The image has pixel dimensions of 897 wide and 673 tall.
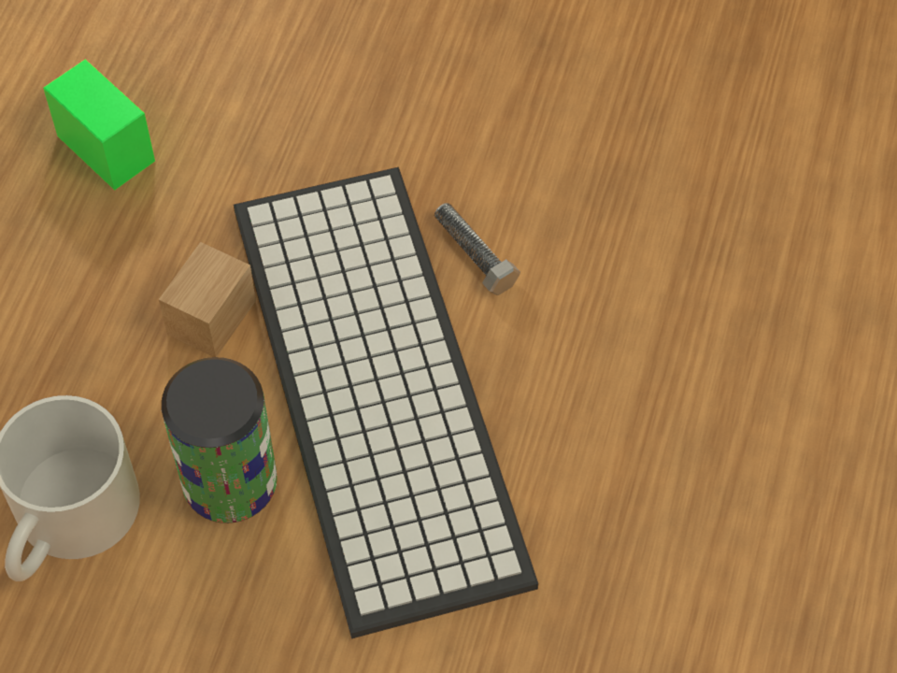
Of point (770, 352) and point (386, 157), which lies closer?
point (770, 352)

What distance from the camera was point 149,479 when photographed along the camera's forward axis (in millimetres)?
1258

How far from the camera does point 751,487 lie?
1258 millimetres

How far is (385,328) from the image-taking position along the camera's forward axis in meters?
1.304

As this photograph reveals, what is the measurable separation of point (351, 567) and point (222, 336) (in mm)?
207

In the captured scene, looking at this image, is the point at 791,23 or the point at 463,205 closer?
the point at 463,205

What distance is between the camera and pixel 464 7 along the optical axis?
4.856ft

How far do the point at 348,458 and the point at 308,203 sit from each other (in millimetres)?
218

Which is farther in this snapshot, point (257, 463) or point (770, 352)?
point (770, 352)

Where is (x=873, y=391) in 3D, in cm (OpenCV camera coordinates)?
(30.7, 3.9, 129.8)

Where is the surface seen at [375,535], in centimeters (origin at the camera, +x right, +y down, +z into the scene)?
(-5.0, 13.5, 121.9)

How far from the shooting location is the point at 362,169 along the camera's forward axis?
54.93 inches

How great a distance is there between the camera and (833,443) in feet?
4.188

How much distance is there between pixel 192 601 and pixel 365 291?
26.2 cm

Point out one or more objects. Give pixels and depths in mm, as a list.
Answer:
- mug (64, 472): 1255 mm
- block (100, 123): 1338 mm

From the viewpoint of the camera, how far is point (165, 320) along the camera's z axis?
1.298 meters

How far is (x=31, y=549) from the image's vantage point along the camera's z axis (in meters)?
1.230

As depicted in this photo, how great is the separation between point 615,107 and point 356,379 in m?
0.326
